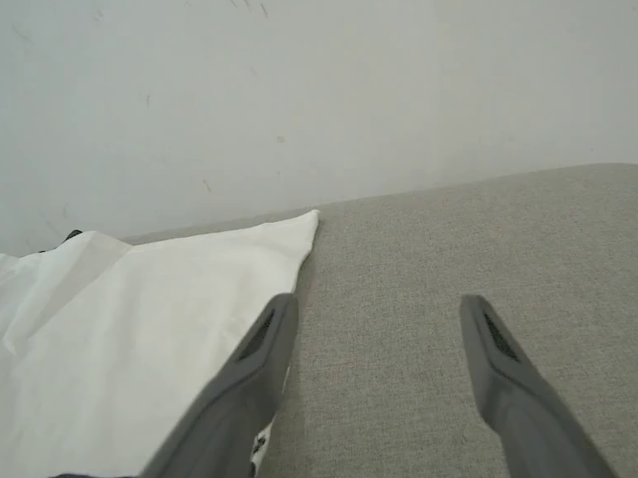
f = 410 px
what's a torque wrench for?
It tightens a fastener to a specific torque so it isn't too loose or too tight.

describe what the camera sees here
Two dark grey gripper fingers in front of a grey-brown fabric surface, with white cloth on the left and a pale, lightly marked wall behind.

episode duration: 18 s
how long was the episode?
18 s

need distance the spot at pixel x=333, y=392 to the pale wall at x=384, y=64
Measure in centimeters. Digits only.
43.5

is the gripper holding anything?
No, there's nothing held between the fingers.

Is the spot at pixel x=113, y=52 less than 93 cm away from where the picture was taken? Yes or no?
yes

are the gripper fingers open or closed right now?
The gripper fingers are open, with a clear gap between them.

